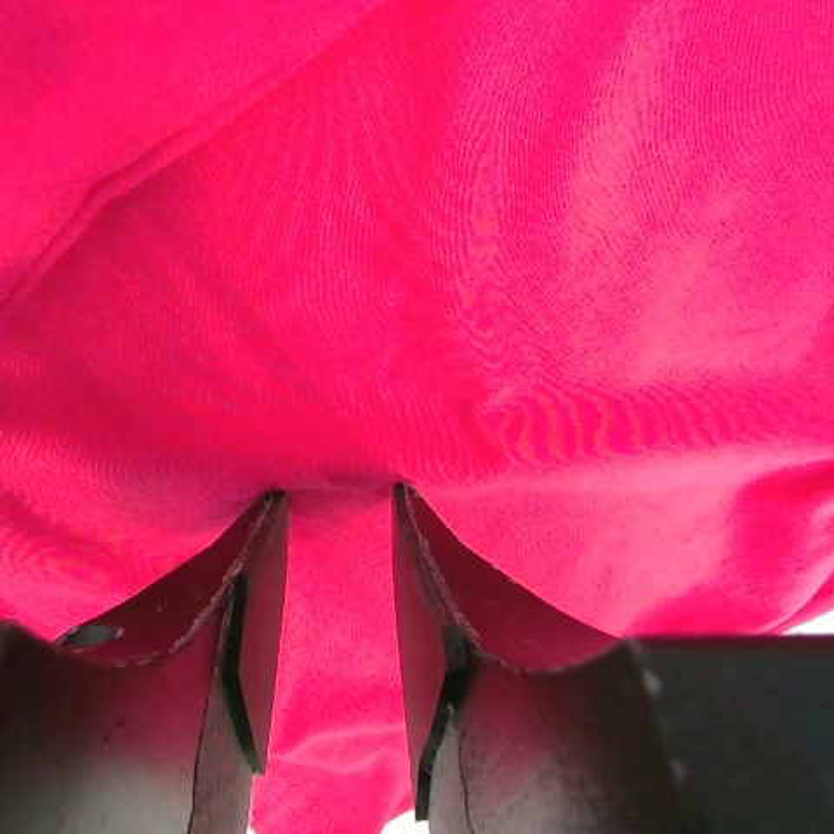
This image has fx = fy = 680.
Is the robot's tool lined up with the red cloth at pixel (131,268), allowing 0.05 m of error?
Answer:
no
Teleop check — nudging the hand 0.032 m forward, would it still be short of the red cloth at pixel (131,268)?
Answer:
no
